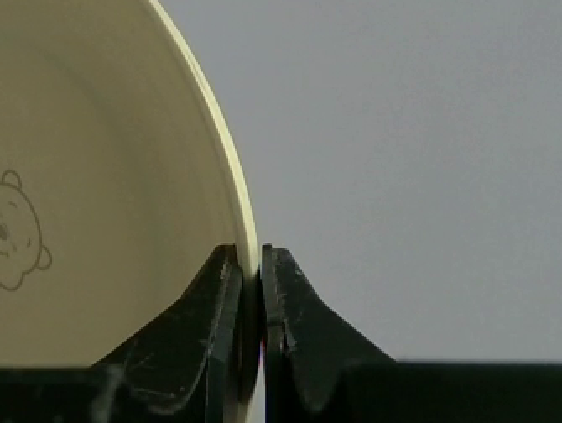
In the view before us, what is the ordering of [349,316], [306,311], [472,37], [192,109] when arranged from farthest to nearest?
[349,316]
[472,37]
[192,109]
[306,311]

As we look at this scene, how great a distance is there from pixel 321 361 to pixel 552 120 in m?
0.619

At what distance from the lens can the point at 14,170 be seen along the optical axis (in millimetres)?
171

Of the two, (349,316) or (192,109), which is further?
(349,316)

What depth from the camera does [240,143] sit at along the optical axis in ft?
2.305

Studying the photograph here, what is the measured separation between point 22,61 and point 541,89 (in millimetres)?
569

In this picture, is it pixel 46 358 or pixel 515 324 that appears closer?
pixel 46 358

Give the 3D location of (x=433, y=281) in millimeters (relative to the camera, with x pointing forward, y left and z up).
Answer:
(697, -157, -71)

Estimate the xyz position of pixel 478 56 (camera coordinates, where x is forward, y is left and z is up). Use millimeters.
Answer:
(637, -190, 150)

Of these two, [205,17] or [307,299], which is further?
[205,17]

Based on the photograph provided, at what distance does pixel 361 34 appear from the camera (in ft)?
2.143

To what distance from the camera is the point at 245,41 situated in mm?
677

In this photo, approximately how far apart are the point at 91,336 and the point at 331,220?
537mm

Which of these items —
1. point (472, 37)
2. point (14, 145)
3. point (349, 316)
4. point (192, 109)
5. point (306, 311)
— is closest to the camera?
point (306, 311)

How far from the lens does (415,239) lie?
69.1 centimetres

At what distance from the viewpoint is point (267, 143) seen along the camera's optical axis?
697 millimetres

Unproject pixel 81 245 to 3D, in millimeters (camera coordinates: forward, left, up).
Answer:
(171, 52, -9)

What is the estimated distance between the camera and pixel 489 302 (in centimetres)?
69.2

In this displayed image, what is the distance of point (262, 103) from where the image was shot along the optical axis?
688 mm

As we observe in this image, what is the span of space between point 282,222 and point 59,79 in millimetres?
557

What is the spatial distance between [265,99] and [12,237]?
0.528 metres

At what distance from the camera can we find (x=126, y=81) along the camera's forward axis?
0.155 m

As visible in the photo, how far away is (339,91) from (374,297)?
0.221m
